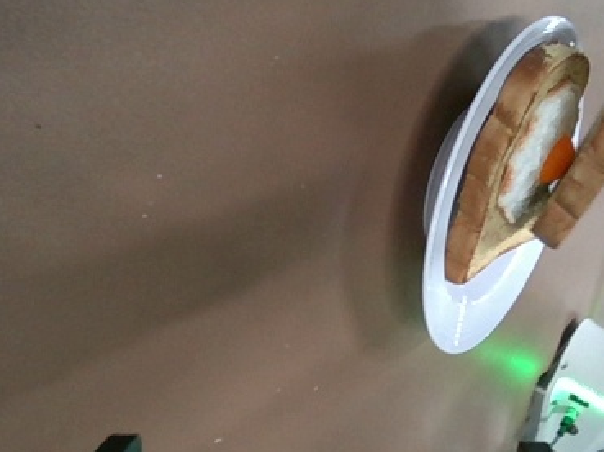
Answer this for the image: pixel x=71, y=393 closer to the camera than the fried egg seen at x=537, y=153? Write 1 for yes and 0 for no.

1

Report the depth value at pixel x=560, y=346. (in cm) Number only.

83.3

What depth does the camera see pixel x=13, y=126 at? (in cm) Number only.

17.5

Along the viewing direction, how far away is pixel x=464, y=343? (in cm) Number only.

40.8

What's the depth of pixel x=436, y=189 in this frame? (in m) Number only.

0.338

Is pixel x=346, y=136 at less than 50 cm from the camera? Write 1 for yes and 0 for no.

1

